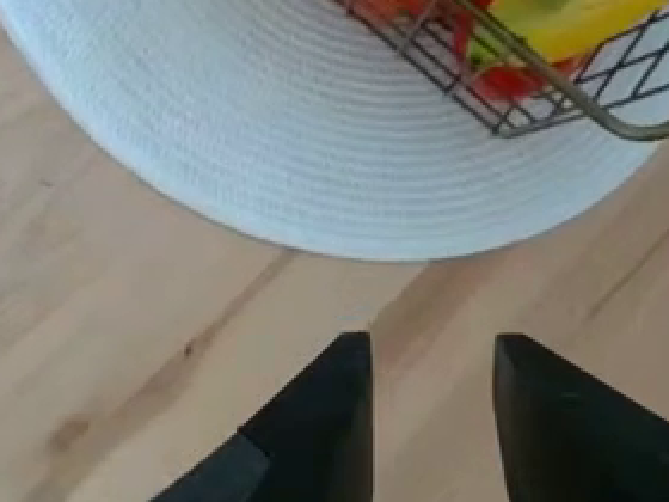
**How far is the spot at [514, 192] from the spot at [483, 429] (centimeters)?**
10.7

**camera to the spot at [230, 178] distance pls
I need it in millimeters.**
327

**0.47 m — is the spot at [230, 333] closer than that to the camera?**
Yes

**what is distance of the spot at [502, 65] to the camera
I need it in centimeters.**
29.0

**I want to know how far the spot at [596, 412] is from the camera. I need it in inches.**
3.0

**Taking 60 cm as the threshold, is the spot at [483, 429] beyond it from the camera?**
No

